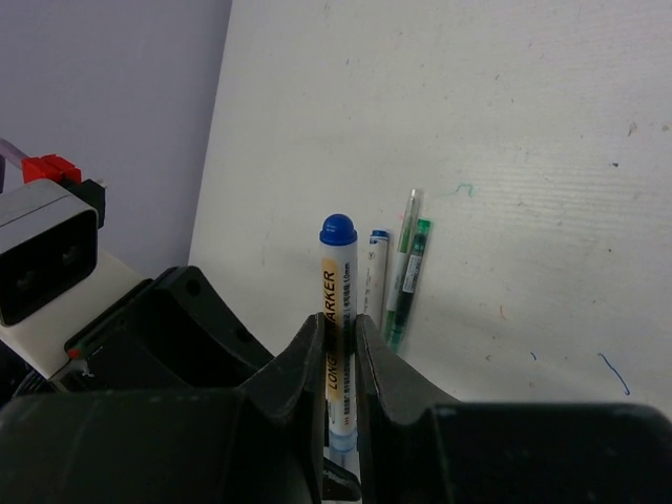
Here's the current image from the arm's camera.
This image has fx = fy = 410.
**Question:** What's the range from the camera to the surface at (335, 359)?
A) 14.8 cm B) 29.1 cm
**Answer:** A

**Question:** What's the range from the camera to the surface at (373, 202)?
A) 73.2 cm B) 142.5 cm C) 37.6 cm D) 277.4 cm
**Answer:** C

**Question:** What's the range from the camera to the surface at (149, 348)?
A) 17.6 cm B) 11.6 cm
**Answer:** A

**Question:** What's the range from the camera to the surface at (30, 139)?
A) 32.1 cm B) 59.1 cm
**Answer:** B

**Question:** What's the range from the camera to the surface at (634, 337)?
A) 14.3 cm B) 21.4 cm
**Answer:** B

